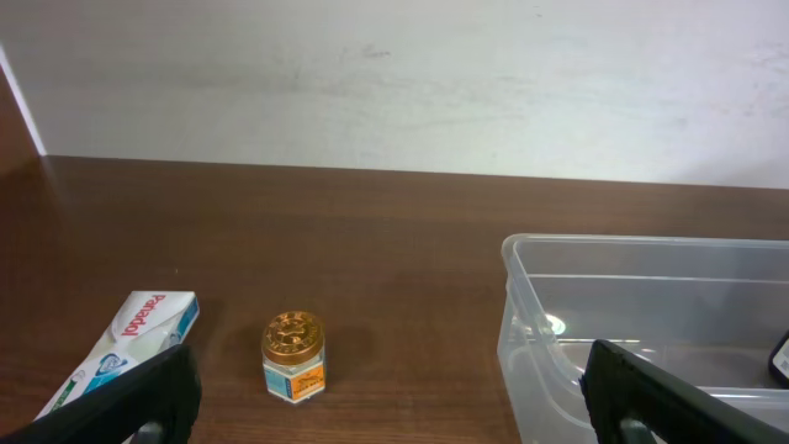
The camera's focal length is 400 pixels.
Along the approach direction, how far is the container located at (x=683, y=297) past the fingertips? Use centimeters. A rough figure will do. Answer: Approximately 18 cm
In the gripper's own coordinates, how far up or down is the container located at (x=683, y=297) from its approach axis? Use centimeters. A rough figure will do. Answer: 12 cm down
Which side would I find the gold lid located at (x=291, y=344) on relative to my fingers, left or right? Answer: Left
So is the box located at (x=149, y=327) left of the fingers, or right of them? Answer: Left
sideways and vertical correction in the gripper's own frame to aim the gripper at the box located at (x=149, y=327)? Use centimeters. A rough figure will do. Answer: 18 cm to the left, 12 cm down
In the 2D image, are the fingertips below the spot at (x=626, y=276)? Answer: Yes
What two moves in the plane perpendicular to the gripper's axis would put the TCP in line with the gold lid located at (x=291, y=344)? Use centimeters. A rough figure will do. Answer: 7 cm to the left, 11 cm down
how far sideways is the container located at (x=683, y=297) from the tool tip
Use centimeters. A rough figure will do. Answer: 22 cm to the right
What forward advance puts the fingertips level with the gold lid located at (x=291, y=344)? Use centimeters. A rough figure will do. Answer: Approximately 12 cm
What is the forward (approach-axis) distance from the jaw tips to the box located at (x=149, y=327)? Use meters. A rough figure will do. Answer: Approximately 0.15 m
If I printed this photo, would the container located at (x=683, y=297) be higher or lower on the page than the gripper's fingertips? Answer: Higher
